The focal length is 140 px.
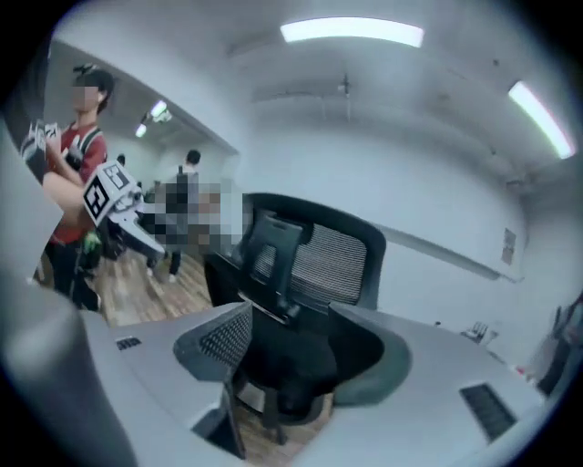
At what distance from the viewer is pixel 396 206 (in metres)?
1.45

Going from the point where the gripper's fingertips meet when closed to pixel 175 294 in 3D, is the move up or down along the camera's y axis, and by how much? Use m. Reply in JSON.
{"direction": "down", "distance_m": 0.642}

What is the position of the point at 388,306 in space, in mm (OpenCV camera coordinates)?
(1299, 970, 1487)

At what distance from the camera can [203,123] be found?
1.34 m

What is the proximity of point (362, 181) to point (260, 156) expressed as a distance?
65.37 inches

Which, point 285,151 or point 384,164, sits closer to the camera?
point 384,164

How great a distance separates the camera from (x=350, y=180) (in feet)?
5.43

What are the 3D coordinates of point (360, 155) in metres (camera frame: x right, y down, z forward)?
(0.935, -1.057, 1.605)

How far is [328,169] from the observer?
68.86 inches

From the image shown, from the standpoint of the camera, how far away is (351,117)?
1627 mm

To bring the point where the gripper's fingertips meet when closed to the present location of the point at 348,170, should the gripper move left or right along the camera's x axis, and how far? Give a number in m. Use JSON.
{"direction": "right", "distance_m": 0.768}

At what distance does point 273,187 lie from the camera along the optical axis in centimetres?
202.0

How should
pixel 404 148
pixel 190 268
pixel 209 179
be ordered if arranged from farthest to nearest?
pixel 209 179
pixel 190 268
pixel 404 148

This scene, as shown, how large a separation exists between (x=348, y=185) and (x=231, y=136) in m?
1.91

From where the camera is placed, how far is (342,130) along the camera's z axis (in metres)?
1.67

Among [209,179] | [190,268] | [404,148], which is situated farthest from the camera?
[209,179]

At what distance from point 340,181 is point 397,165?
0.83m

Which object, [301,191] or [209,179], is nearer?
[301,191]

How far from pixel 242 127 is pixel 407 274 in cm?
327.5

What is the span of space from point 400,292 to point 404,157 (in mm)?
1802

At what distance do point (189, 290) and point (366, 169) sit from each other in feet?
8.93

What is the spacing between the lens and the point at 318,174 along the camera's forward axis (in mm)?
1797

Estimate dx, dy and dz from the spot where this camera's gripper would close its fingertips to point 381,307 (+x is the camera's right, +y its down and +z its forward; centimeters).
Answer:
(120.7, 94.0, 140.6)

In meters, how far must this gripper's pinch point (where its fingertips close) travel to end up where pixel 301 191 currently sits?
1.89

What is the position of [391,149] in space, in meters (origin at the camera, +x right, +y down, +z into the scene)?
(1.367, -1.154, 1.461)

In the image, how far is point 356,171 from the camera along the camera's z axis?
162.5cm

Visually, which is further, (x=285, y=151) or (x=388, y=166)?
(x=285, y=151)
